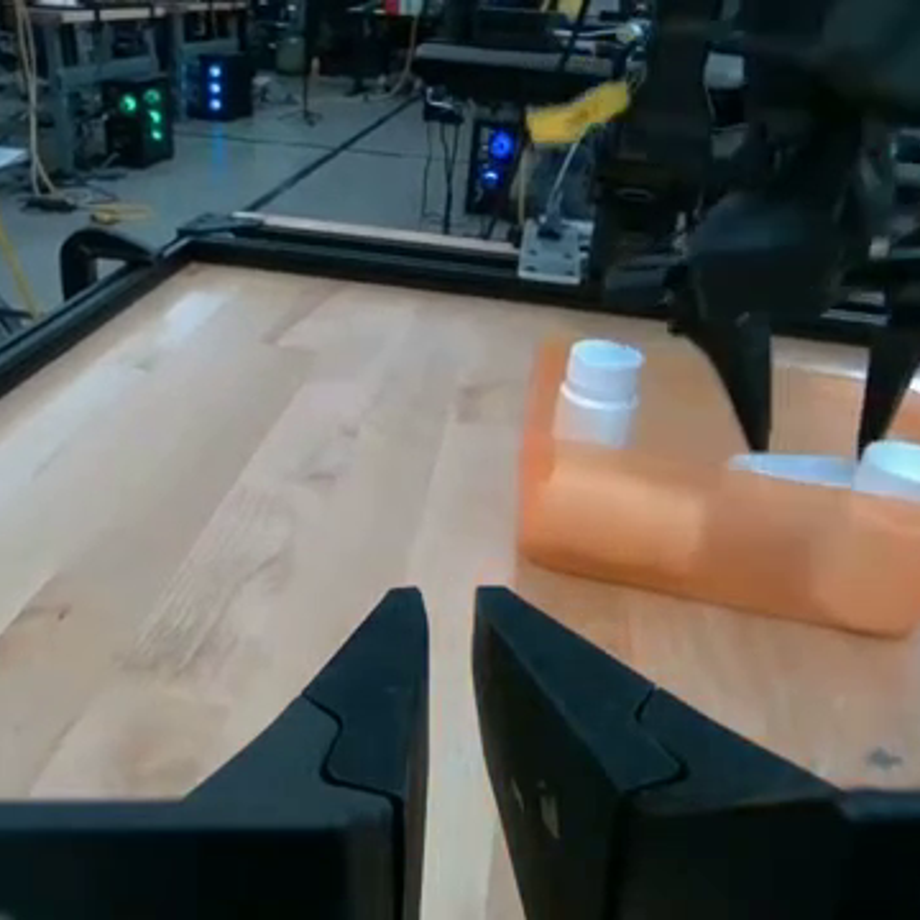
1. Pushed sideways the long way to the frame's border, which border does the orange basket seen at (663,522) hit, right or left?
a: left
b: right
a
2. Suppose the image is cut in two down the middle and only the right piece is saved. Is the part of the orange basket seen at (663,522) in the saved piece?
a: yes
b: no
a
3. If the round white cap seen at (908,471) were reflected across the gripper in the camera view, which side of the gripper would it end up on, left or right?
a: left
b: right
a
